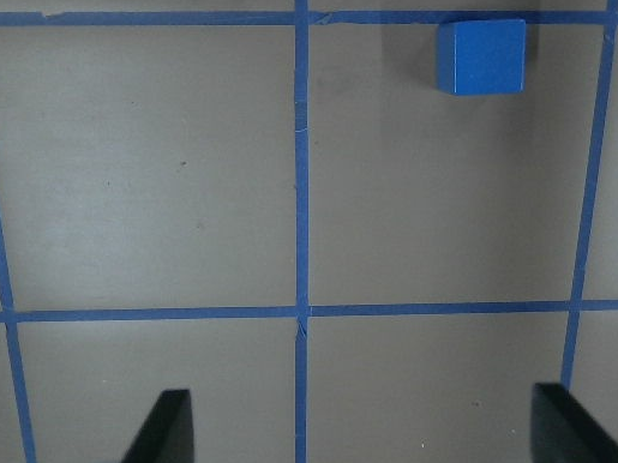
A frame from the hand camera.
Only counting the approach direction, the blue block is forward of the fingertip plane by 9.3 inches.
The lateral move that lines the hand up with the blue block is 3.9 inches right.
Looking through the wrist camera, the vertical separation between the gripper's forward line and the blue block is 5.2 inches up.
